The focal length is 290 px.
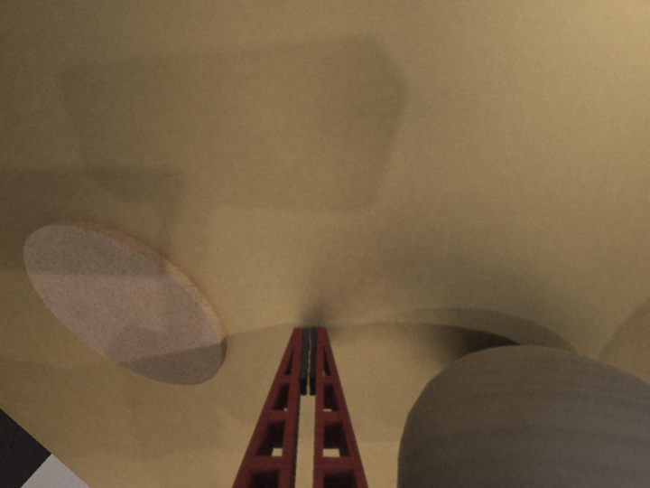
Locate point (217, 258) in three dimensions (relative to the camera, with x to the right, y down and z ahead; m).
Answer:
(-0.036, 0.005, 0.096)

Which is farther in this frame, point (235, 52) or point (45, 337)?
point (45, 337)

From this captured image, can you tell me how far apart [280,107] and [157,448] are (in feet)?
0.925

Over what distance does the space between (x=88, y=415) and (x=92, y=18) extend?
281mm

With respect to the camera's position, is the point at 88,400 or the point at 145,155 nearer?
the point at 145,155

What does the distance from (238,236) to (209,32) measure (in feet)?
0.165

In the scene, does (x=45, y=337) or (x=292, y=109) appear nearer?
(x=292, y=109)

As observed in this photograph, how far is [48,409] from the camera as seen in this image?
0.249 metres

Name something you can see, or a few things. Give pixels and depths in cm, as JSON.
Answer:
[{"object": "coaster", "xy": [125, 302], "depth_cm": 11.7}]

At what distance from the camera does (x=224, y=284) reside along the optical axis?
4.01 inches

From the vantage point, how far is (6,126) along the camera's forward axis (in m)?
0.088

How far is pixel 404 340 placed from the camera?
94mm

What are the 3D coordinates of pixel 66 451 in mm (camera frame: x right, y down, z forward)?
(-290, 233, 323)

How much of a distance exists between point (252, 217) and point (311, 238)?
0.018 metres

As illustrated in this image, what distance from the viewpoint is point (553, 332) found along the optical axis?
3.07 inches

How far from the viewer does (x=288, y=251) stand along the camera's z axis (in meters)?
0.087

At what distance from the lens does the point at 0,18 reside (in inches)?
2.76

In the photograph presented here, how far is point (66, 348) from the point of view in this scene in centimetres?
16.8
